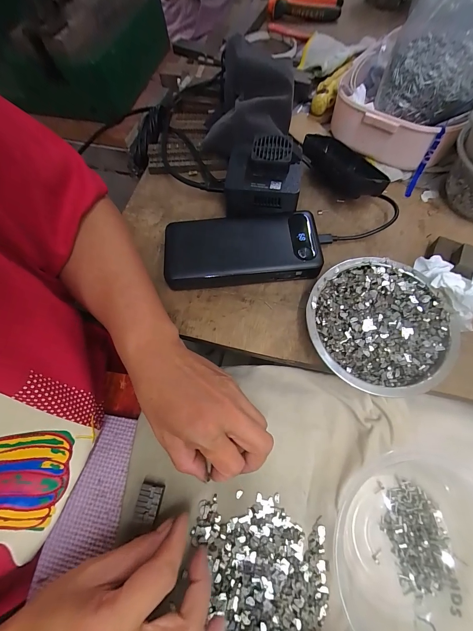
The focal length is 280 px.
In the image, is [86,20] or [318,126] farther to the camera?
[86,20]

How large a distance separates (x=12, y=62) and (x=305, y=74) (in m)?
0.446

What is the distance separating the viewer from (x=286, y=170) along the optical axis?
28.1 centimetres

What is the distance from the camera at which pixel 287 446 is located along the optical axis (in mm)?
249

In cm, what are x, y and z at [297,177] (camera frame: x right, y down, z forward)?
(6.3, -14.1, 28.8)

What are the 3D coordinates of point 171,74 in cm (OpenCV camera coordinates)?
(-9.5, -35.5, 41.2)

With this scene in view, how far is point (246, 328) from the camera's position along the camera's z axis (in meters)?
0.271

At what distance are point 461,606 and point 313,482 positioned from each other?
13.1 centimetres

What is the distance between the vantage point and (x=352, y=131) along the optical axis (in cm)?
33.3

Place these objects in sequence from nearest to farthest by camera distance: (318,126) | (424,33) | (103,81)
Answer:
(424,33) → (318,126) → (103,81)

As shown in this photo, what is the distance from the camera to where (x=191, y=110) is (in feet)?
1.265

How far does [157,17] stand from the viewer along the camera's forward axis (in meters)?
0.578

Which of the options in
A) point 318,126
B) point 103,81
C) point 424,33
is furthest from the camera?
point 103,81

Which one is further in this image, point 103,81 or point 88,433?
point 103,81

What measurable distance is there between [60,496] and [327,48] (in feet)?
1.944

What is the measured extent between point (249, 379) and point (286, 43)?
52.4cm

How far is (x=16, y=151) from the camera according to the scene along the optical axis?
193 mm

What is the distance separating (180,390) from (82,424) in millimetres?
90

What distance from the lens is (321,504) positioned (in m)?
0.238

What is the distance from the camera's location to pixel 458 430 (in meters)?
0.254

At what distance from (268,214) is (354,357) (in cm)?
16.9

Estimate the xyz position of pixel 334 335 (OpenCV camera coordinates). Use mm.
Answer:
(85, 18, 243)

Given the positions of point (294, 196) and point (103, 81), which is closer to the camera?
point (294, 196)
